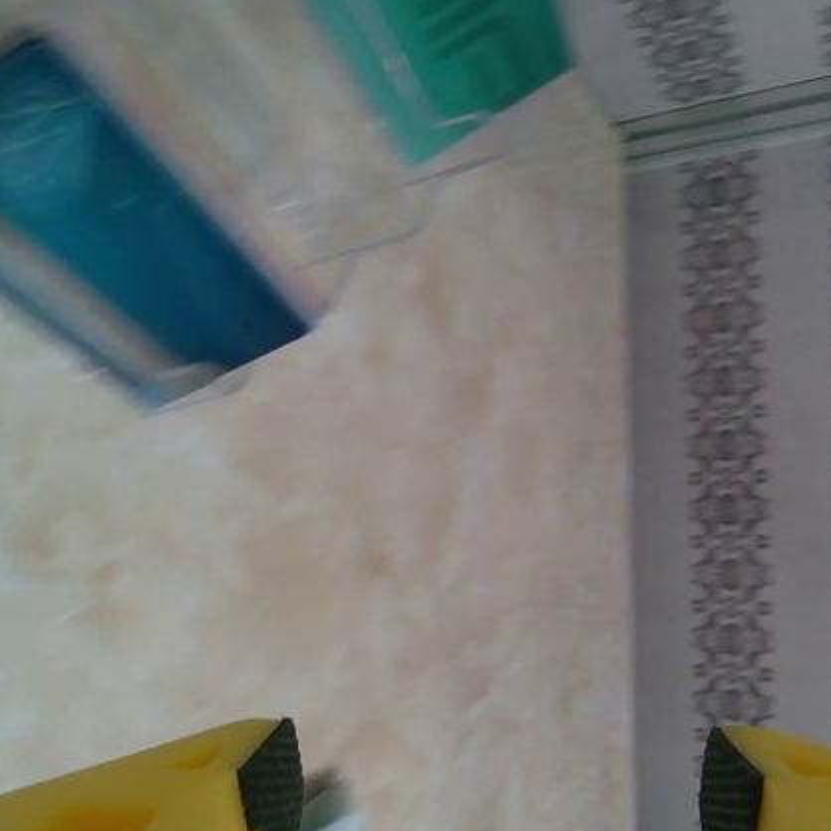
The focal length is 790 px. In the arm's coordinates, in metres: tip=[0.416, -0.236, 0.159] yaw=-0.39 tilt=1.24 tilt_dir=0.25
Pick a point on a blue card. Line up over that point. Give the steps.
Blue card: pixel (92, 231)
Where the gripper would land: left of the image
Error right in the image: about 0.023 m
Error up in the image: about 0.098 m
Image right, in the arm's axes = (cos(yaw), sin(yaw)) = (cos(-0.39), sin(-0.39)) = (0.925, -0.380)
Image up, in the arm's axes = (-sin(yaw), cos(yaw)) = (0.380, 0.925)
Move = error right * image right + error up * image up = 0.023 * (0.925, -0.380) + 0.098 * (0.380, 0.925) = (0.059, 0.082) m
Target = tip + move = (0.416, -0.236) + (0.059, 0.082) = (0.475, -0.154) m
Distance to move = sqrt(0.059^2 + 0.082^2) = 0.101 m
Lined up before moving (within 0.02 m)? 0.101 >= 0.02, so no
